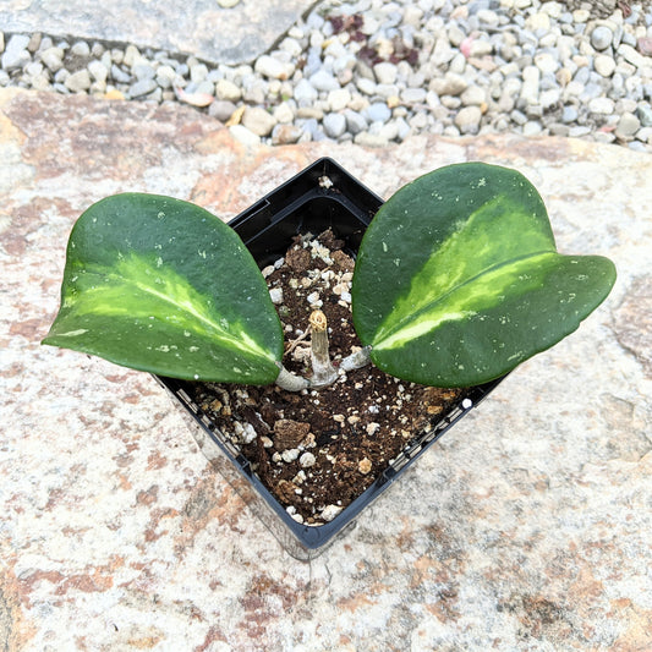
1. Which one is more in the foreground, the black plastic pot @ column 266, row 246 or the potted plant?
The potted plant
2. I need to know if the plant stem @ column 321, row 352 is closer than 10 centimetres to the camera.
No
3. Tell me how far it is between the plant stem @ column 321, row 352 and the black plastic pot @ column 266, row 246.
5.9 centimetres
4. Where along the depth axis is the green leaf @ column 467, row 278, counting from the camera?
26.1 centimetres
